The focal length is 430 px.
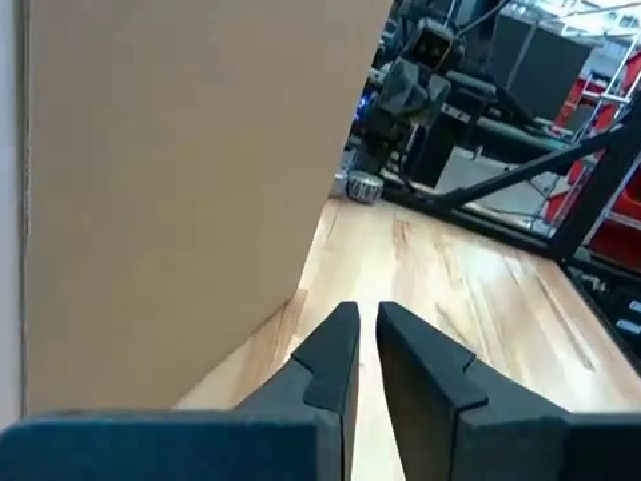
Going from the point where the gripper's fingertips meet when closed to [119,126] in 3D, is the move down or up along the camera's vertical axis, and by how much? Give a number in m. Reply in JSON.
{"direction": "up", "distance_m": 0.052}

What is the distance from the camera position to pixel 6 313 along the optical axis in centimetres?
12.8

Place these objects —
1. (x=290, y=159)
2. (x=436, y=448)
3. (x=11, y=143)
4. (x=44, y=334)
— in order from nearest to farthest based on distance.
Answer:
1. (x=436, y=448)
2. (x=11, y=143)
3. (x=44, y=334)
4. (x=290, y=159)

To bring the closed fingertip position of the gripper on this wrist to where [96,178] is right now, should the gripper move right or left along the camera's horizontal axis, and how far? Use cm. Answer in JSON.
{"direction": "left", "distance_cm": 7.7}

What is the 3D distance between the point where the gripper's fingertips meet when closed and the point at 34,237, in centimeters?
9.2

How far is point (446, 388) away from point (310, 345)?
26mm

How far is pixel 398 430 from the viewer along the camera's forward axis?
86mm

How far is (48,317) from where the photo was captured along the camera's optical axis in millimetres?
135

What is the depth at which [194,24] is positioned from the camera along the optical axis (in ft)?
0.421

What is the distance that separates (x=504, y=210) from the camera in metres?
0.777

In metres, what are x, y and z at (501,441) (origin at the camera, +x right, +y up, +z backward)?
(0.020, -0.022, -0.046)

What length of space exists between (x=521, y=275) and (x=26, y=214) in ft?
1.826

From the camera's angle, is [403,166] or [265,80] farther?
[403,166]

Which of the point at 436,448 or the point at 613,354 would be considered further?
the point at 613,354

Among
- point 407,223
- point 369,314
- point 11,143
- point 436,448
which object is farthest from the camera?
point 407,223

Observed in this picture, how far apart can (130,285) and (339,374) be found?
0.121 m

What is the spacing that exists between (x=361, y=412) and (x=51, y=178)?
0.779 feet

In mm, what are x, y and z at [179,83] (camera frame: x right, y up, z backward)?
(-43, 49, -135)

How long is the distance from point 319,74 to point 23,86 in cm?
14.5

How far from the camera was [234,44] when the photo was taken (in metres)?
0.149

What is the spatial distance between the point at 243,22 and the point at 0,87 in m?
0.079

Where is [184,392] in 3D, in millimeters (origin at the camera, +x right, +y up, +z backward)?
(-81, -91, -259)

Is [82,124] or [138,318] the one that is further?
[138,318]

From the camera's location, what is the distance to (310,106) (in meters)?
0.225

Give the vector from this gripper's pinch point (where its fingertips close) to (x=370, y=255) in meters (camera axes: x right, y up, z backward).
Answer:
(0.043, 0.003, -0.367)

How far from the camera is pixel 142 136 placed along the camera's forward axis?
0.435 ft

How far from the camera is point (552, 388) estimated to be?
36.4cm
